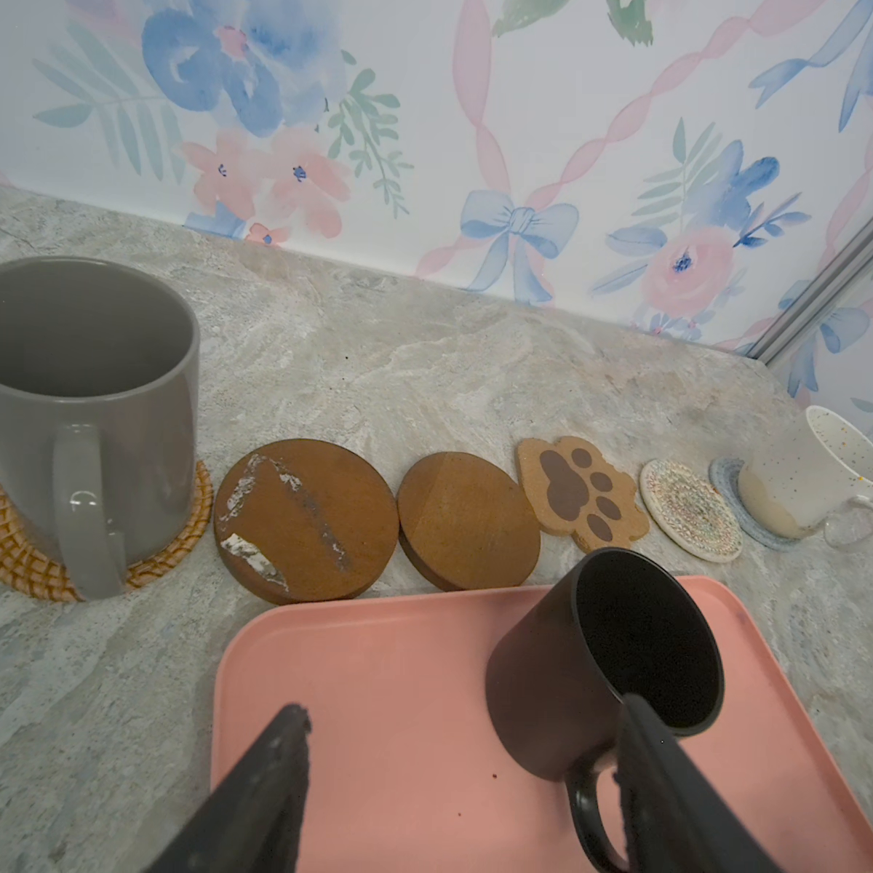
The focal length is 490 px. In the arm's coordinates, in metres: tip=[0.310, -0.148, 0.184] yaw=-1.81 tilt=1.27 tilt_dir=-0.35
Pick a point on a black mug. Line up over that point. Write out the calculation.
Black mug: at (613, 634)
Where the gripper would land: (308, 864)
Offset right in the image ≈ 0.145 m
Offset up in the image ≈ 0.096 m
Image right, in the arm's axes = (cos(yaw), sin(yaw)) = (cos(-1.81), sin(-1.81)) = (-0.237, -0.972)
Image up, in the arm's axes = (-sin(yaw), cos(yaw)) = (0.972, -0.237)
Move = offset right * image right + offset up * image up = 0.145 * (-0.237, -0.972) + 0.096 * (0.972, -0.237) = (0.059, -0.164) m
Goal = tip + move = (0.310, -0.148) + (0.059, -0.164) = (0.369, -0.312) m
Length of the move = sqrt(0.059^2 + (-0.164)^2) = 0.174 m
Already lined up (within 0.02 m)? 0.174 >= 0.02, so no
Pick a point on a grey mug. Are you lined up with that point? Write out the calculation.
Grey mug: at (65, 337)
Where the gripper would land: (308, 864)
Offset right in the image ≈ -0.153 m
Offset up in the image ≈ 0.157 m
Image right, in the arm's axes = (cos(yaw), sin(yaw)) = (cos(-1.81), sin(-1.81)) = (-0.237, -0.972)
Image up, in the arm's axes = (-sin(yaw), cos(yaw)) = (0.972, -0.237)
Move = offset right * image right + offset up * image up = -0.153 * (-0.237, -0.972) + 0.157 * (0.972, -0.237) = (0.189, 0.112) m
Goal = tip + move = (0.310, -0.148) + (0.189, 0.112) = (0.499, -0.036) m
Length of the move = sqrt(0.189^2 + 0.112^2) = 0.220 m
Lined up (within 0.02 m)? 0.220 >= 0.02, so no
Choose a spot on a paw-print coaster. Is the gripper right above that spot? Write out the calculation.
Paw-print coaster: at (579, 492)
Where the gripper would land: (308, 864)
Offset right in the image ≈ 0.175 m
Offset up in the image ≈ 0.233 m
Image right, in the arm's axes = (cos(yaw), sin(yaw)) = (cos(-1.81), sin(-1.81)) = (-0.237, -0.972)
Image up, in the arm's axes = (-sin(yaw), cos(yaw)) = (0.972, -0.237)
Move = offset right * image right + offset up * image up = 0.175 * (-0.237, -0.972) + 0.233 * (0.972, -0.237) = (0.185, -0.225) m
Goal = tip + move = (0.310, -0.148) + (0.185, -0.225) = (0.495, -0.373) m
Length of the move = sqrt(0.185^2 + (-0.225)^2) = 0.291 m
Lined up (within 0.02 m)? 0.291 >= 0.02, so no
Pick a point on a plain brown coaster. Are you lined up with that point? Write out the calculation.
Plain brown coaster: at (303, 504)
Where the gripper would land: (308, 864)
Offset right in the image ≈ -0.038 m
Offset up in the image ≈ 0.160 m
Image right, in the arm's axes = (cos(yaw), sin(yaw)) = (cos(-1.81), sin(-1.81)) = (-0.237, -0.972)
Image up, in the arm's axes = (-sin(yaw), cos(yaw)) = (0.972, -0.237)
Move = offset right * image right + offset up * image up = -0.038 * (-0.237, -0.972) + 0.160 * (0.972, -0.237) = (0.165, -0.001) m
Goal = tip + move = (0.310, -0.148) + (0.165, -0.001) = (0.475, -0.149) m
Length of the move = sqrt(0.165^2 + (-0.001)^2) = 0.165 m
Lined up (within 0.02 m)? 0.165 >= 0.02, so no
